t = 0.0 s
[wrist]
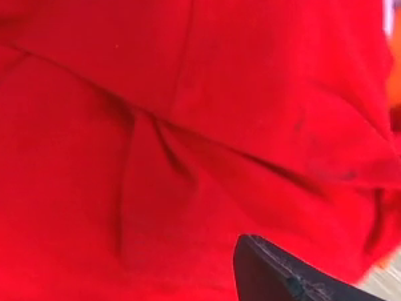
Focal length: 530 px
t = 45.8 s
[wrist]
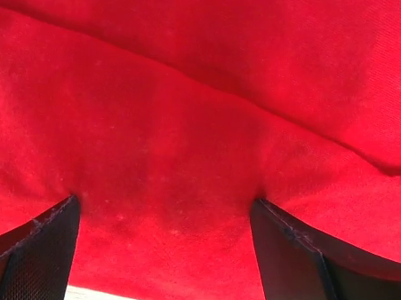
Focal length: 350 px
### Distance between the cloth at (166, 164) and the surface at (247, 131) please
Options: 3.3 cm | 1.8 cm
3.3 cm

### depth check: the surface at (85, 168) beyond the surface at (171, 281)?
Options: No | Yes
No

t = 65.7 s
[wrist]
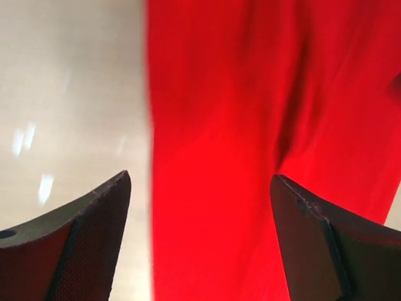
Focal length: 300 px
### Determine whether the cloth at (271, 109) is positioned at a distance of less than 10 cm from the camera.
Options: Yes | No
No

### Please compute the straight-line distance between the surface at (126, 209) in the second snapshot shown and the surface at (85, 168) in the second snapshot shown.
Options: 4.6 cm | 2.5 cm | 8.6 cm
2.5 cm

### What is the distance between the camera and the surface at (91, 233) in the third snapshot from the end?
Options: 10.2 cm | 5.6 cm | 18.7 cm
18.7 cm

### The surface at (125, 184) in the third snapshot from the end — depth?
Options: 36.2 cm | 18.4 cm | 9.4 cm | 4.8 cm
18.4 cm

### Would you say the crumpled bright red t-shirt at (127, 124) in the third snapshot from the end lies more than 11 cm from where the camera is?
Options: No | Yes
Yes

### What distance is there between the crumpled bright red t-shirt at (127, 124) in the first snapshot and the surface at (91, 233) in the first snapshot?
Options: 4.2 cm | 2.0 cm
4.2 cm

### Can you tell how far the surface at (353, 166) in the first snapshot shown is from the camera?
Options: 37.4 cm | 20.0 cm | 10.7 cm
20.0 cm

